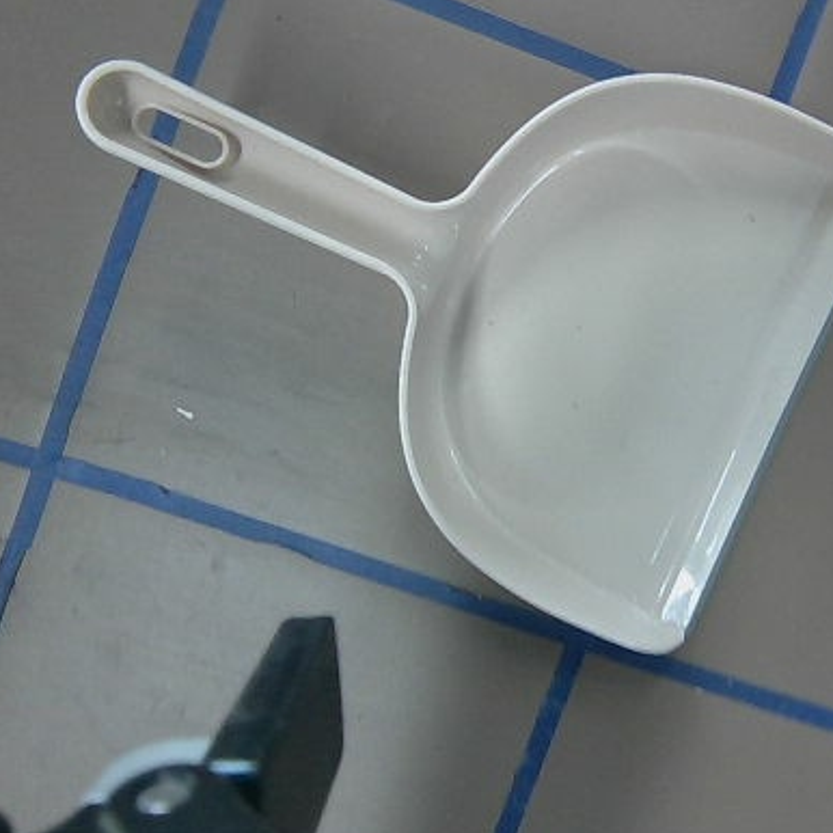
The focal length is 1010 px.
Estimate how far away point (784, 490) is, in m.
0.447
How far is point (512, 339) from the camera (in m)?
0.432
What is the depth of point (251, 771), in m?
0.107
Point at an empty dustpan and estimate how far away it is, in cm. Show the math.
Position in the image: (637, 380)
Edge pixels: (77, 89), (783, 413)
Size in the image = √((783 − 77)² + (413 − 89)²) = 777 px
Actual size ≈ 31.0 cm
Depth = focal length × actual size ÷ size in the image = 1010 × 31.0 ÷ 777 = 40.3 cm
